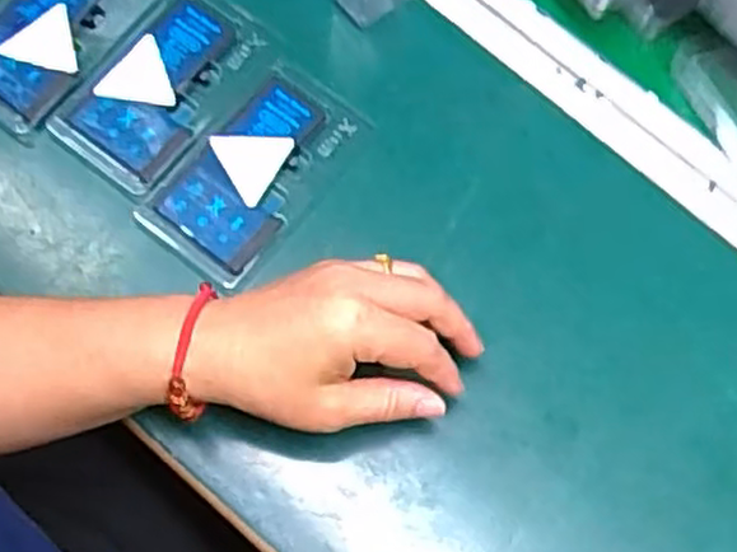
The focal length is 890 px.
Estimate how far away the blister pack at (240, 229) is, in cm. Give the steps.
Endpoints: (317, 93), (181, 255)
True size ≈ 11.9 cm
Size in the image = √((317 - 181)² + (255 - 93)²) = 212 px
Depth = focal length × true size / size in the image = 890 × 11.9 / 212 = 50.0 cm
